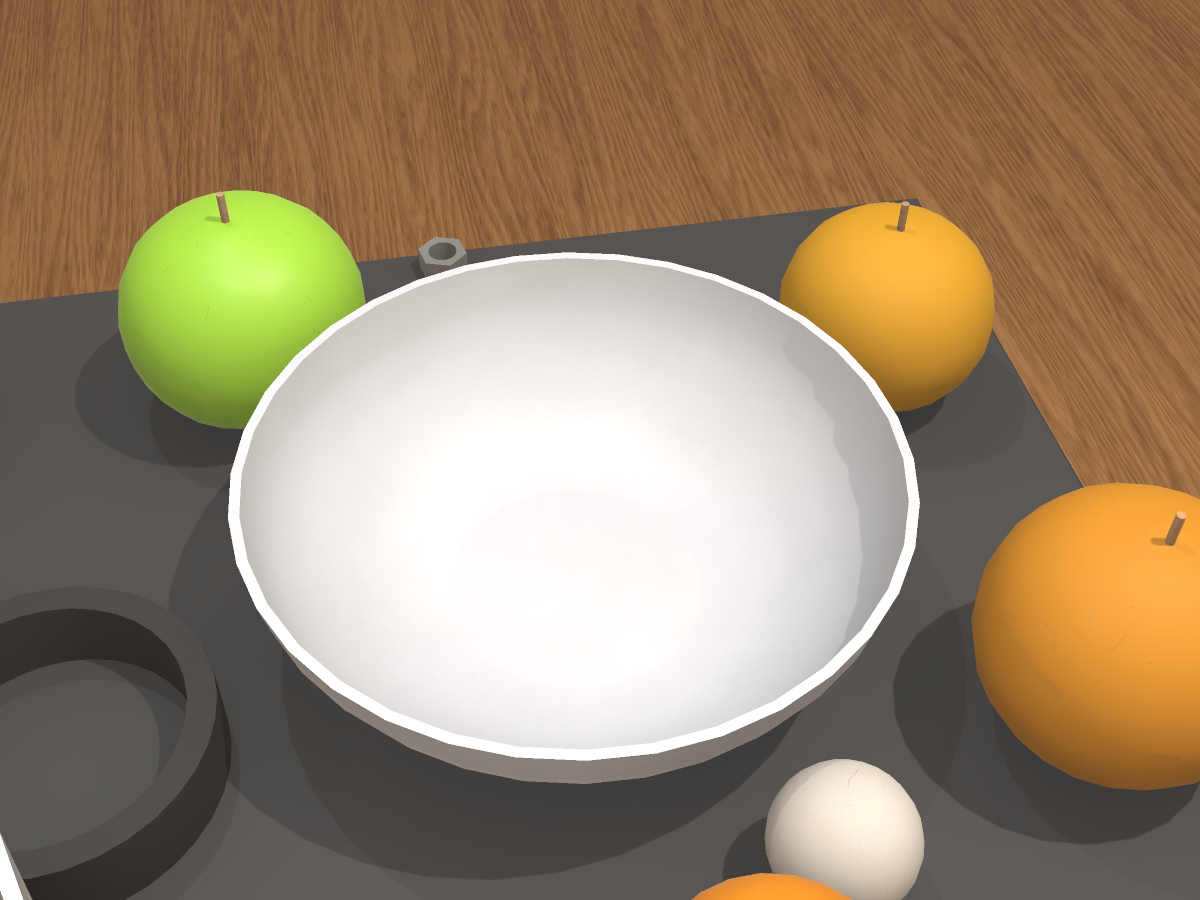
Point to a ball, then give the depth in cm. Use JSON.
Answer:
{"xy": [846, 830], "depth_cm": 35.9}

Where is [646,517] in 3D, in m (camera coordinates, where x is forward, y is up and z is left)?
(0.474, -0.021, -0.015)

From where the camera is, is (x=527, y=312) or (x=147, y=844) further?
(x=527, y=312)

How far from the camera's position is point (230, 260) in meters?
0.46

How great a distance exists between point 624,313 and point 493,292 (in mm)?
43

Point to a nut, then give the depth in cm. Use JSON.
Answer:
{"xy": [441, 255], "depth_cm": 56.8}

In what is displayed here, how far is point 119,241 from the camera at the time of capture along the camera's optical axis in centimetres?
170.2

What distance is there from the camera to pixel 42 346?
533 mm

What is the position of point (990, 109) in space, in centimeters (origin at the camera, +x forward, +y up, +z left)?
(191.1, 43.6, -50.0)

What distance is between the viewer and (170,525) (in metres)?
0.47

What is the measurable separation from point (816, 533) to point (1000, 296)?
1.27 meters

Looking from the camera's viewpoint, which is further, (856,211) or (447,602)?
(856,211)

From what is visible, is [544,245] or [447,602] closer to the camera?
[447,602]

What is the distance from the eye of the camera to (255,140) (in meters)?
1.84

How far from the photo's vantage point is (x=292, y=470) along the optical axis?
17.46 inches

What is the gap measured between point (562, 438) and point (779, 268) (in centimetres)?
12.9

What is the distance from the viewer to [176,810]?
38.2cm

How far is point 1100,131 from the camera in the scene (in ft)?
6.16

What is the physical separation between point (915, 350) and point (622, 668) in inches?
5.43
